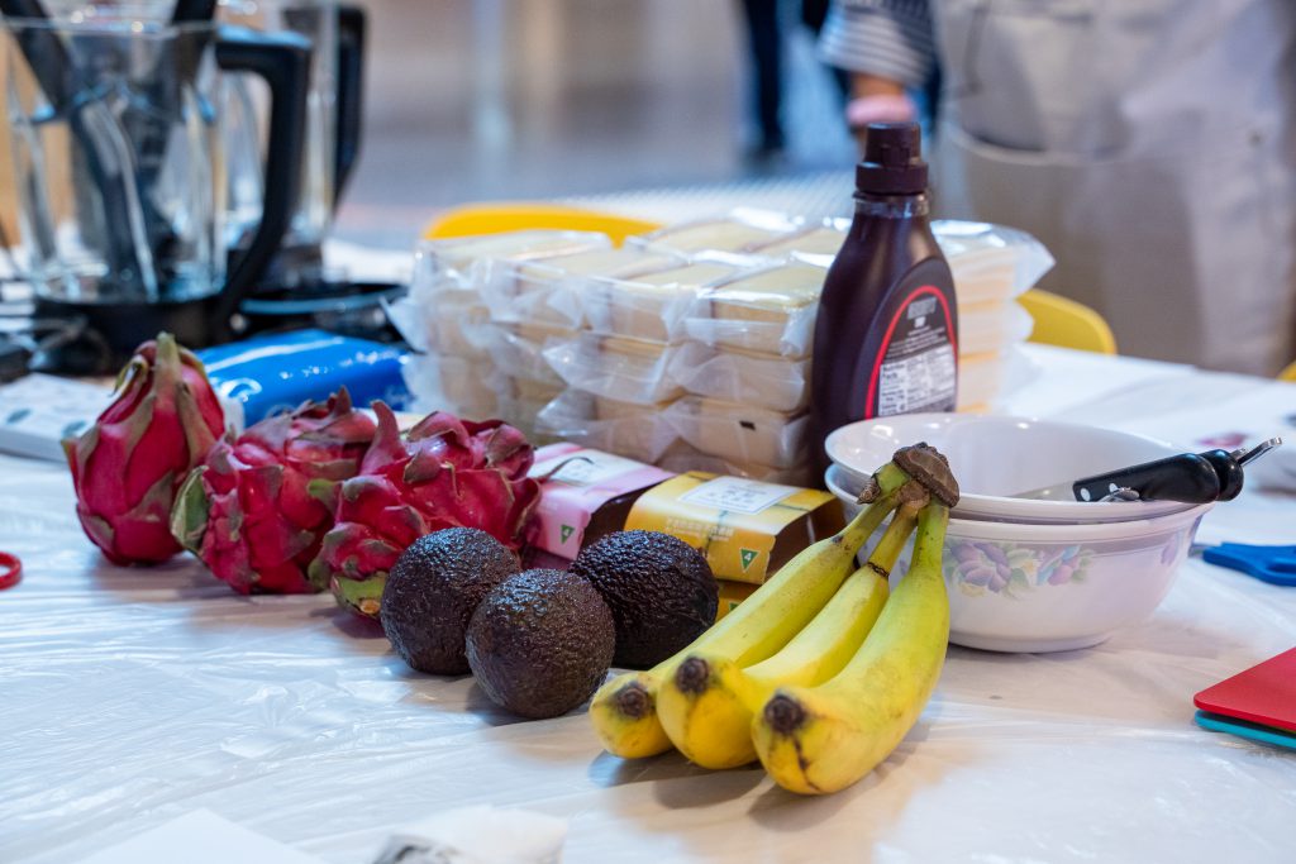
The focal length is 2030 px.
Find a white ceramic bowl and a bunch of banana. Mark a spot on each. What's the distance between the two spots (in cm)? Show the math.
White ceramic bowl: pixel (1051, 574), depth ≈ 96.8 cm
Bunch of banana: pixel (809, 652), depth ≈ 89.0 cm
Offset across the image ≈ 12.5 cm
Depth offset = 96.8 − 89.0 = 7.8 cm
Total distance = √(offset across the image² + depth offset²) = √(12.5² + 7.8²) = 14.7 cm
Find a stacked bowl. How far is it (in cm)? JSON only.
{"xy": [1030, 535], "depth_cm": 95.6}
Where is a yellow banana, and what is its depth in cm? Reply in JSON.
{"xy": [743, 629], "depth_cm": 92.1}
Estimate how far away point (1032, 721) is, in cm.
94.4
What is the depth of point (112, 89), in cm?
146.6
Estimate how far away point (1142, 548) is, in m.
0.970
